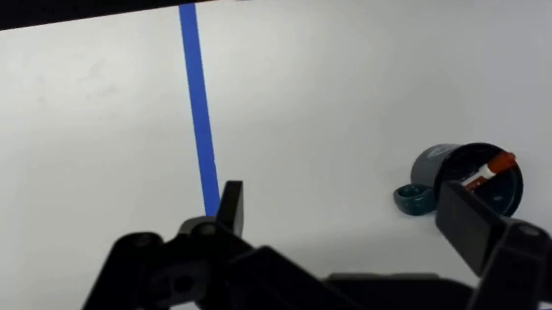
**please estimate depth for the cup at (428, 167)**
463 millimeters

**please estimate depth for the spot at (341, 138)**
512 millimeters

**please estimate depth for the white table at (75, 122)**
519 millimeters

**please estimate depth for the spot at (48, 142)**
522 millimeters

